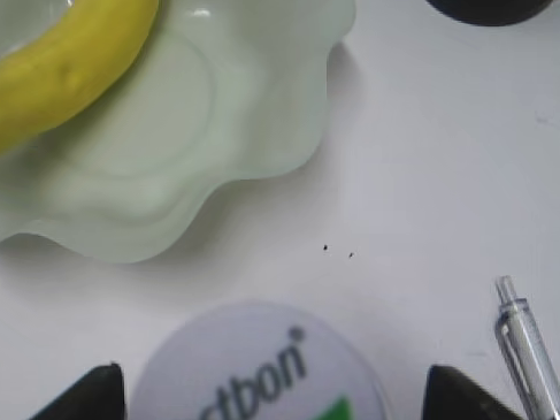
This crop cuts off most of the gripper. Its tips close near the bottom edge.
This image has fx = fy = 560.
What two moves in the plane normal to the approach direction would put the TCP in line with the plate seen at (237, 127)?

left 1.4 centimetres; up 3.4 centimetres

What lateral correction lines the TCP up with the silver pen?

right 11.1 centimetres

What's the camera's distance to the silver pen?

23.6 centimetres

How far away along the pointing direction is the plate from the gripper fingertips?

18.0 centimetres

